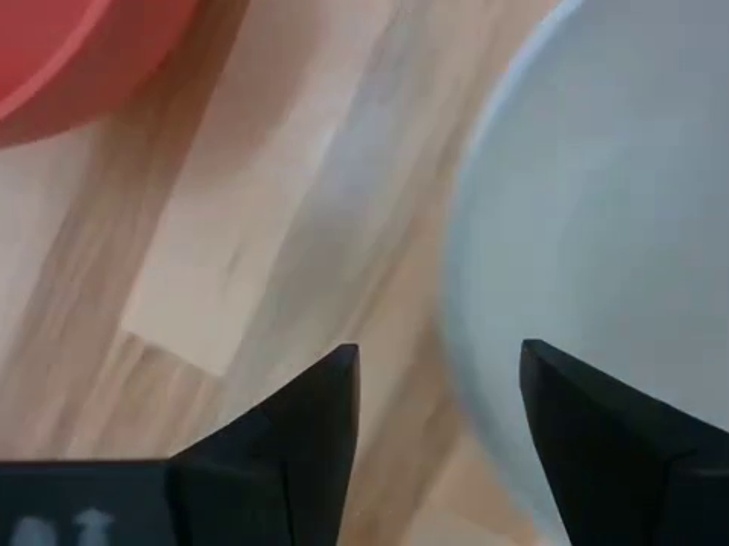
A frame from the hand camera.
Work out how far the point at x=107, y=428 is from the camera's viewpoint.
The scene depth at the point at x=107, y=428 is 20 cm.
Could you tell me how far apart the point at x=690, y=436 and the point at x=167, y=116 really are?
A straight line from the point at x=690, y=436 to the point at x=167, y=116 would be 18 cm long.
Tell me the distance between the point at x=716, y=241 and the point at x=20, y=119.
A string stretched from the point at x=716, y=241 to the point at x=20, y=119 would measure 20 cm.
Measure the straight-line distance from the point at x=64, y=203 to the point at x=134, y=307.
The Euclidean distance from the point at x=64, y=203 to the point at x=134, y=307 measures 4 cm.
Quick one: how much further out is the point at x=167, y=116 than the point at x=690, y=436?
The additional distance from the camera to the point at x=167, y=116, beyond the point at x=690, y=436, is 11 cm.
